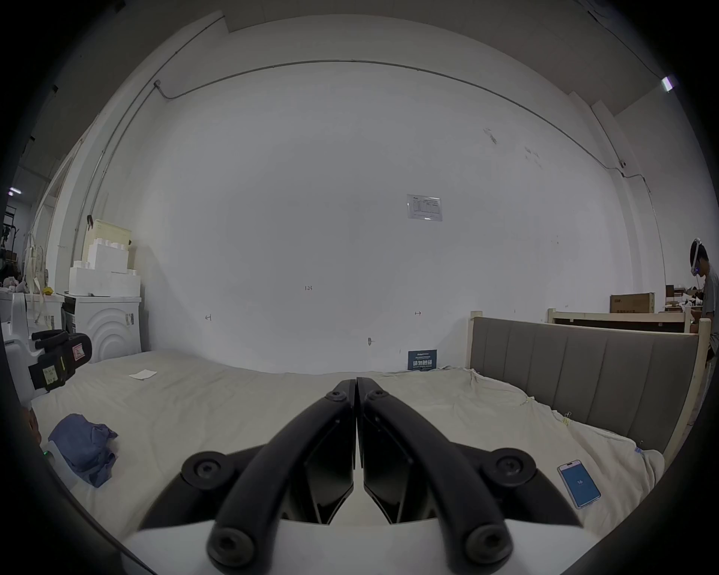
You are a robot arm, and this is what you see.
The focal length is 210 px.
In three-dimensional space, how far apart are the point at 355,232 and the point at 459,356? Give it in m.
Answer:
0.954
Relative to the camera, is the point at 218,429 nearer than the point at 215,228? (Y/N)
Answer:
Y
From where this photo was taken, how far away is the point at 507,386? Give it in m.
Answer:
0.642
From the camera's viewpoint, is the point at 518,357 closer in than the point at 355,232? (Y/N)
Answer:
Y
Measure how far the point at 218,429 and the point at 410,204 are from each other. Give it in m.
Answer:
1.383
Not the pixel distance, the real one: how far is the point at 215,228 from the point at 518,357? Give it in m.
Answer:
1.728
